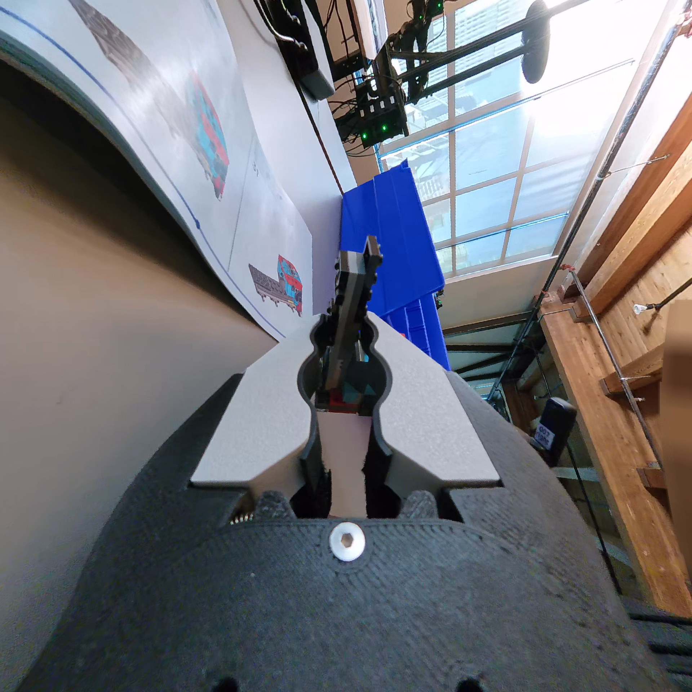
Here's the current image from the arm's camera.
**distance from camera to the spot at pixel x=551, y=53 in feet? Roughly is fine.**
Approximately 7 feet

**From the camera, how far is the spot at pixel x=455, y=71 in feet? Roughly is fine.**
Approximately 7 feet

**What's the camera's distance to the spot at pixel x=678, y=136 in feet? Roughly is fine.**
Approximately 8 feet

**Find the distance between the spot at pixel x=674, y=150 and the camera. Give it in feet. Roughly is fine.**
Approximately 9 feet

